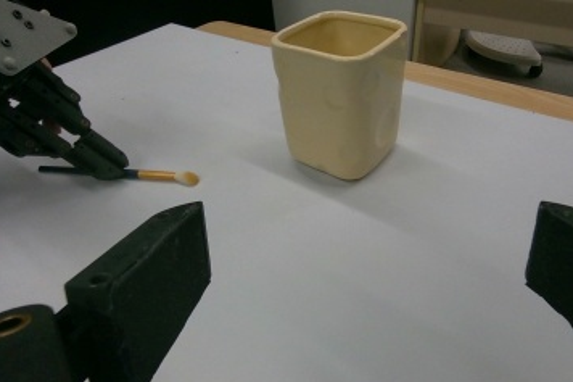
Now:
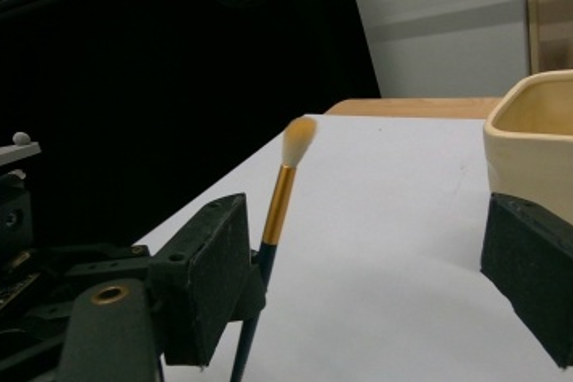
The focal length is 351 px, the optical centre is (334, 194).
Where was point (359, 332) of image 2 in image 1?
[155, 206]
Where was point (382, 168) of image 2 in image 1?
[226, 84]
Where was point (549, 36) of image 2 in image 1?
[432, 19]
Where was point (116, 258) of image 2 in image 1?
moved
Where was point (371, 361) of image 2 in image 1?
hidden
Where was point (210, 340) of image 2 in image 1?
on the gripper
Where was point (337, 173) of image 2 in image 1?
[183, 82]
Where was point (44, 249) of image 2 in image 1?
moved
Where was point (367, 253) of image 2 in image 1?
[185, 149]
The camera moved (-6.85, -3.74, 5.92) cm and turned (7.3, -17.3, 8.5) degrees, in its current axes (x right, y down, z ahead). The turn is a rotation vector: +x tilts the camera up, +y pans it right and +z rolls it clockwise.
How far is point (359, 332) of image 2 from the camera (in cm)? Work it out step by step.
Same point in image 1: (155, 206)
Lens distortion: small
With the camera's turn undone = (155, 206) rotated by (-7.3, 17.3, -8.5) degrees = (278, 265)
Disparity in x = 278 - 359 = -81 px
Pixels from centre = 278 - 334 = -56 px
Depth = (focal length · move right - pixels from centre · move ahead) / disparity = (351 · (-6.85) - (-56) · 5.92) / (-81) = (-2404.35 - (-331.52)) / (-81) = -2072.83 / (-81) = 25.6 cm
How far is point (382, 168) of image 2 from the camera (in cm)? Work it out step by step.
Same point in image 1: (226, 84)
Lens distortion: small
With the camera's turn undone = (226, 84) rotated by (-7.3, 17.3, -8.5) degrees = (326, 144)
Disparity in x = 326 - 382 = -56 px
Pixels from centre = 326 - 334 = -8 px
Depth = (focal length · move right - pixels from centre · move ahead) / disparity = (351 · (-6.85) - (-8) · 5.92) / (-56) = (-2404.35 - (-47.36)) / (-56) = -2356.99 / (-56) = 42.1 cm
